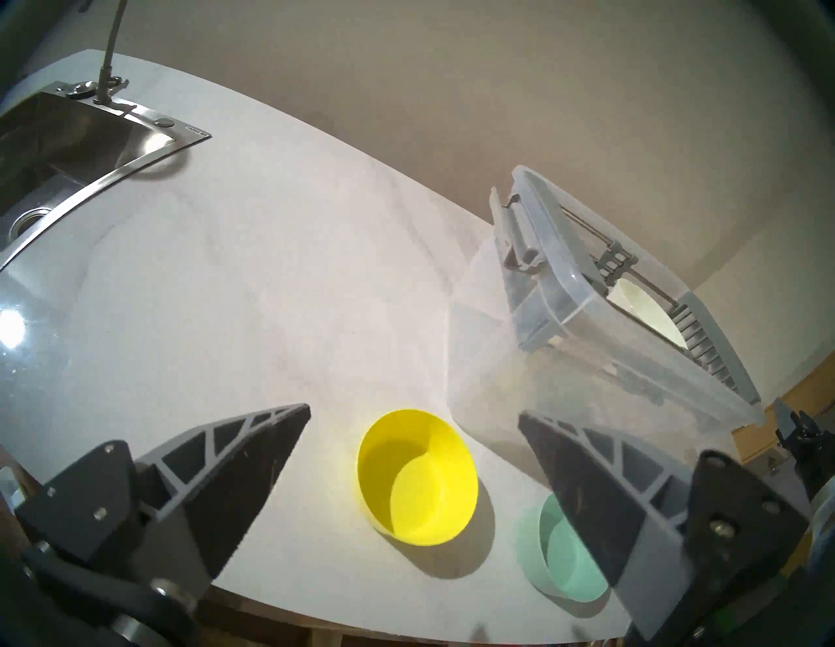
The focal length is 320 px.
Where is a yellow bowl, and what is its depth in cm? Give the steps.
Position in the image: (416, 470)
Edges: (356, 477), (477, 477)
Size in the image = 477 - 356 = 121 px
Real size ~ 11.3 cm
Depth = focal length * real size / size in the image = 320 * 11.3 / 121 = 29.9 cm
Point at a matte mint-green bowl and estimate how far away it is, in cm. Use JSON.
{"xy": [546, 569], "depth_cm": 25.6}
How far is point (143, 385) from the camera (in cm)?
24.4
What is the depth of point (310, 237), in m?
0.477
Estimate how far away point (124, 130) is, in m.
0.423
